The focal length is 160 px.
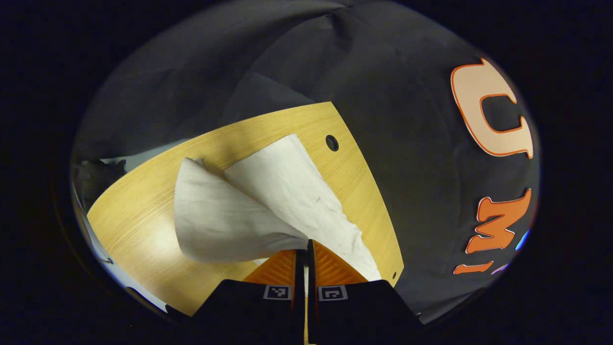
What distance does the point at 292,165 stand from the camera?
0.358 metres

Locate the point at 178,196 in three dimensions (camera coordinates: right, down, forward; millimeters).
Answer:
(-188, 38, 170)

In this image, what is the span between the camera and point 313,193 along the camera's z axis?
0.371m

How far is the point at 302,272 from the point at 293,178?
0.904 ft

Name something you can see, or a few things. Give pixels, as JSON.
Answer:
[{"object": "light wooden table", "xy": [134, 217]}]

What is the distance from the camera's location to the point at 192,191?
7.03 inches

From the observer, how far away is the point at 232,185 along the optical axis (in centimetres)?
25.9

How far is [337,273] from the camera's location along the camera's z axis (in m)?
0.080

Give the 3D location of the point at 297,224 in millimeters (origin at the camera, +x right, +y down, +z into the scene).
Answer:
(-20, 129, 322)

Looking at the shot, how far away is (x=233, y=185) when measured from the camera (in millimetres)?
260

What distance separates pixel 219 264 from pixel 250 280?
0.647 feet

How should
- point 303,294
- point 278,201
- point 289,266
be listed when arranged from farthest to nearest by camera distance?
point 278,201
point 289,266
point 303,294

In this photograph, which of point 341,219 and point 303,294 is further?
point 341,219

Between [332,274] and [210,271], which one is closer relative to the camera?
[332,274]

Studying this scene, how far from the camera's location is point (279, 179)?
1.078 ft

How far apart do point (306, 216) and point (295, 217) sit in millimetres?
29

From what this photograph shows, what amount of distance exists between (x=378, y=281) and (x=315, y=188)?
321mm

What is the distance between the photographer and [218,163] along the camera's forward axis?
25.7cm
